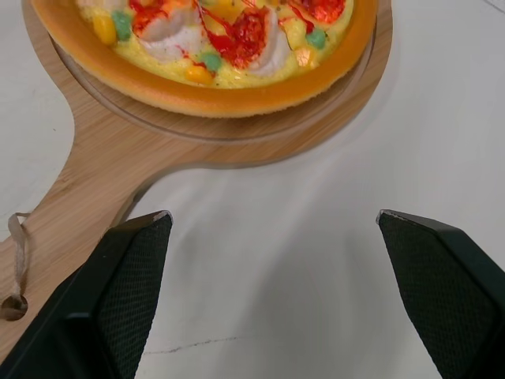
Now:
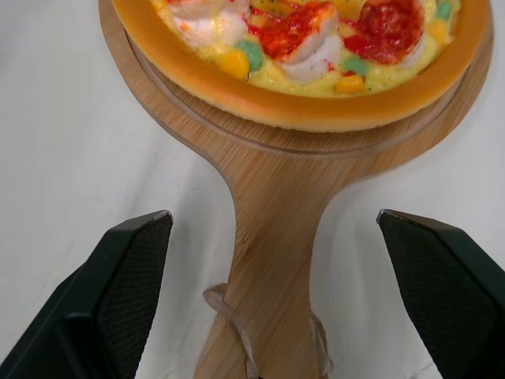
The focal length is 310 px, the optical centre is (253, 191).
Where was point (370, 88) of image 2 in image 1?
[218, 84]
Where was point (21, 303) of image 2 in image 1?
out of view
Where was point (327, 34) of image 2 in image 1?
[183, 23]
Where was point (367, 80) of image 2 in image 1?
[217, 75]
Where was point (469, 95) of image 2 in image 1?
[331, 123]
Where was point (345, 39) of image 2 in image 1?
[213, 36]
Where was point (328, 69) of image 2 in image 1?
[183, 56]
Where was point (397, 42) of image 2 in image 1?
[250, 50]
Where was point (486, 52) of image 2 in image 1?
[363, 90]
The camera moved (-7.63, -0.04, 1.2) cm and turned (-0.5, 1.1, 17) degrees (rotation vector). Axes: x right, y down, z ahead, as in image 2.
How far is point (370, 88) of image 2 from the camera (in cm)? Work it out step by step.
Same point in image 1: (218, 84)
Lens distortion: small
With the camera's turn undone = (218, 84) rotated by (0.5, -1.1, -17) degrees = (182, 97)
Parallax in x = 182 − 370 = -188 px
Pixels from centre = 182 − 253 = -71 px
Depth = (focal length × move right − pixels from centre × move ahead) / parallax = (310 × (-7.63) − (-71) × 1.2) / (-188) = (-2365.3 − (-85.2)) / (-188) = -2280.1 / (-188) = 12.1 cm
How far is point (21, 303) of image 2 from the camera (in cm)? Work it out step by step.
Same point in image 1: out of view, so can't triangulate
Depth by eye ≈ 11.3 cm
